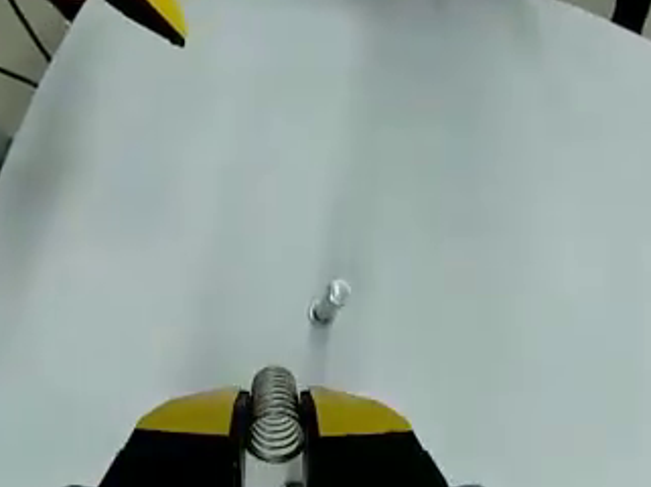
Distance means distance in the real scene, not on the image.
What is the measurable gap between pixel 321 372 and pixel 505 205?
0.174 metres

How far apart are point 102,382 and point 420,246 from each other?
213mm

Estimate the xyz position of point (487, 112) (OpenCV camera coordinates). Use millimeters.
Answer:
(134, -102, 320)

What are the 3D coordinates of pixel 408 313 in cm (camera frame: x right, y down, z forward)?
(5.1, 4.3, 25.8)

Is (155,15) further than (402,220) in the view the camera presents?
No

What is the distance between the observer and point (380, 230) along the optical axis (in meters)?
0.273

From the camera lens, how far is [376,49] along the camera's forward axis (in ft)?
1.073

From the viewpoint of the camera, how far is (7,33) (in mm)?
1159

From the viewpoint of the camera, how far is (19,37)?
45.72 inches

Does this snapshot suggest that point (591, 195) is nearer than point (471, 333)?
No

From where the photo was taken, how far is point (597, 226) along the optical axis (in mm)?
301

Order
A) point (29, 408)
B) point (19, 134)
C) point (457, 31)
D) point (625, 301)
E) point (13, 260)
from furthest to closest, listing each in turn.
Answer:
point (457, 31) → point (625, 301) → point (19, 134) → point (13, 260) → point (29, 408)

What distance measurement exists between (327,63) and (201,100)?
10.2 cm

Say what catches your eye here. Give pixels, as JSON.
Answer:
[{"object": "pin", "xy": [323, 301]}]

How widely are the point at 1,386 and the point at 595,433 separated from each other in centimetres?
40.2

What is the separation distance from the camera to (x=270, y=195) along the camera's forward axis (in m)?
0.271

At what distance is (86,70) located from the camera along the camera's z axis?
28.5 centimetres

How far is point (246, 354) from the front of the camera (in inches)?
9.31
